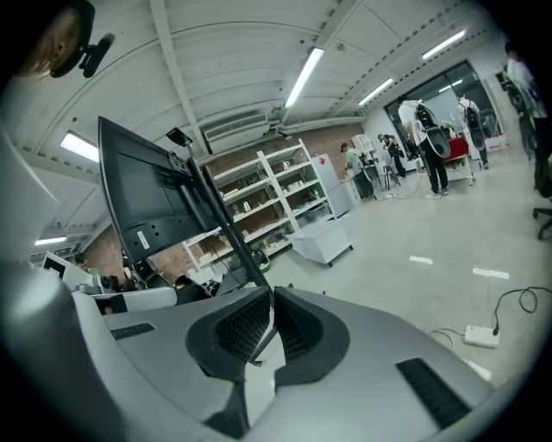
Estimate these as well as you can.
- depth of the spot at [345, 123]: 377.8 centimeters.
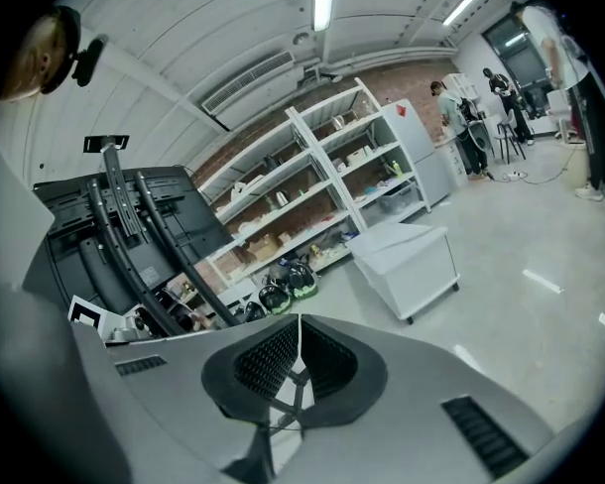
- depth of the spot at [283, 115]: 196.8 centimeters.
